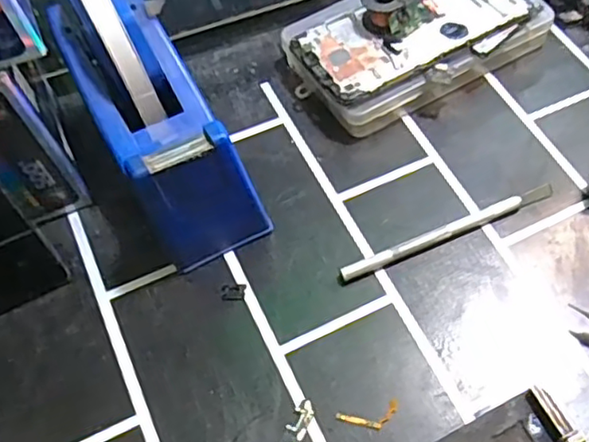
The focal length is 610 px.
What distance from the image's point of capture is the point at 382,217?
0.369 metres

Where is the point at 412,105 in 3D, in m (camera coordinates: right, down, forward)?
(0.080, -0.077, 0.410)

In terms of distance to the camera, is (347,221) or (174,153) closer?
(174,153)

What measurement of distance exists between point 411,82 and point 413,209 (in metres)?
0.084

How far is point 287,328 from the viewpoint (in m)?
0.334

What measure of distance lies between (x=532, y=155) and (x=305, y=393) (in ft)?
0.681

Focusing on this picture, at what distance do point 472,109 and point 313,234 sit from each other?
5.60 inches

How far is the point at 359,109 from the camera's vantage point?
38.5cm

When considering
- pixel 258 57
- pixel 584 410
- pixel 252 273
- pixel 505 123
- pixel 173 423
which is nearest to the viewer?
pixel 584 410

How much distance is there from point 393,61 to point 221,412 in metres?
0.238

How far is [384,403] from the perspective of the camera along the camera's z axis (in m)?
0.300

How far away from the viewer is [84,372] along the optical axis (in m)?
0.336

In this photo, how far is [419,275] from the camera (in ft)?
1.117

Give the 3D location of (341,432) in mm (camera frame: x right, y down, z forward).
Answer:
(23, 104, 296)

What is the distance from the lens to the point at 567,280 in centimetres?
32.4

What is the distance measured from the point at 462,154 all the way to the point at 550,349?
14.0cm

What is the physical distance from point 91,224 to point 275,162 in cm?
11.4

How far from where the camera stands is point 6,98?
1.103ft

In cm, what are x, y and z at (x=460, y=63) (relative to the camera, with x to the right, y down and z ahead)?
(10.9, -10.3, 39.7)

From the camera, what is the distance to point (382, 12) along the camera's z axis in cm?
40.6

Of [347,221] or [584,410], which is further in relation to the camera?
[347,221]

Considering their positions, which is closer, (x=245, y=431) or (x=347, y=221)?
(x=245, y=431)

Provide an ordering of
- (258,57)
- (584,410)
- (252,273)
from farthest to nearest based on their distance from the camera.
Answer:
(258,57)
(252,273)
(584,410)
